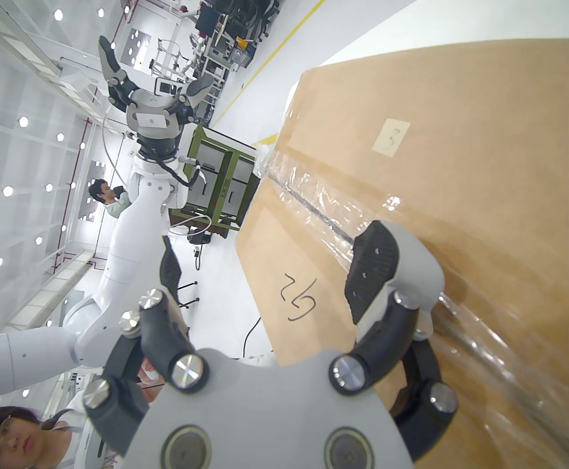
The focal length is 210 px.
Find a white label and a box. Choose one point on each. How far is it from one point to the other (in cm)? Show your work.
White label: pixel (394, 131), depth ≈ 11.3 cm
Box: pixel (447, 142), depth ≈ 8.7 cm
Gap across the image ≈ 1.9 cm
Depth gap = 11.3 - 8.7 = 2.6 cm
Straight-line distance = √(gap across the image² + depth gap²) = √(1.9² + 2.6²) = 3.2 cm
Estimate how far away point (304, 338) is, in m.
0.148
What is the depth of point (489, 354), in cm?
6.4
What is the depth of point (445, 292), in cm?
8.0
